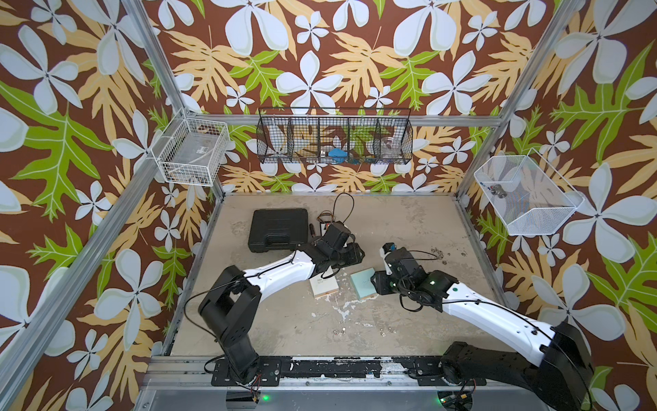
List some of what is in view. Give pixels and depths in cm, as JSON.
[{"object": "black plastic tool case", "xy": [271, 228], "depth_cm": 103.5}, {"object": "blue object in basket", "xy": [338, 155], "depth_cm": 96.5}, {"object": "white mesh basket", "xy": [530, 197], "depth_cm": 83.3}, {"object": "black base rail", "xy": [427, 370], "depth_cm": 76.0}, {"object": "white wire basket", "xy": [190, 151], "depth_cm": 86.1}, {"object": "black wire basket", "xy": [295, 136], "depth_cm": 100.7}]
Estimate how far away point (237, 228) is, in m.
1.106
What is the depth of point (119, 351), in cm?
66.0
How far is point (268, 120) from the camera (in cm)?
93.2
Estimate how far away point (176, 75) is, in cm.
84.7
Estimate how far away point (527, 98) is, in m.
0.854
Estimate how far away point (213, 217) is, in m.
1.202
